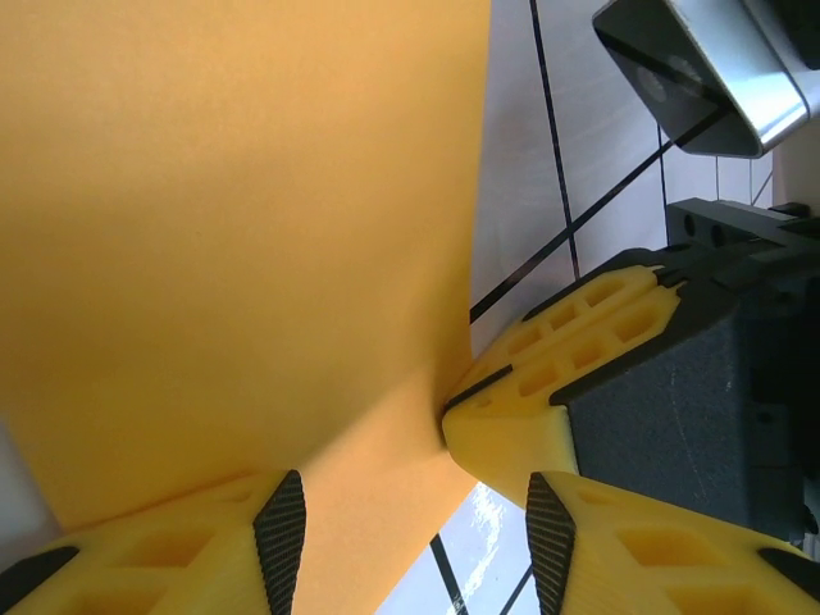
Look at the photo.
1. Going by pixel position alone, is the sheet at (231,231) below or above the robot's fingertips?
above
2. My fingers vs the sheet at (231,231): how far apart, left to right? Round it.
left by 3cm
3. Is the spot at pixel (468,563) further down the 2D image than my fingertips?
yes
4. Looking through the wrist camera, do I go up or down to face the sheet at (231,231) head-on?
up
